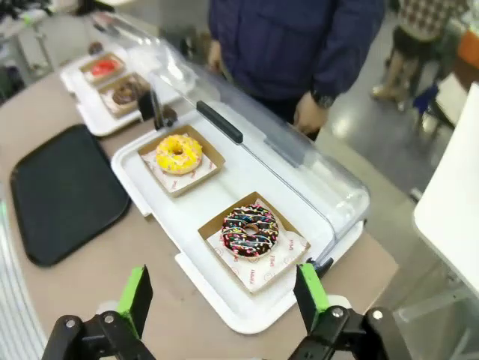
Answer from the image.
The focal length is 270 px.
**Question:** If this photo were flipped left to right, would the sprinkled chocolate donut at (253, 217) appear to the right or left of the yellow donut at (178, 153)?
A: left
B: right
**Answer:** A

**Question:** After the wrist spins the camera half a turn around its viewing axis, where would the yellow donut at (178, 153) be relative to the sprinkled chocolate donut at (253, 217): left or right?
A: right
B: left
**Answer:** A

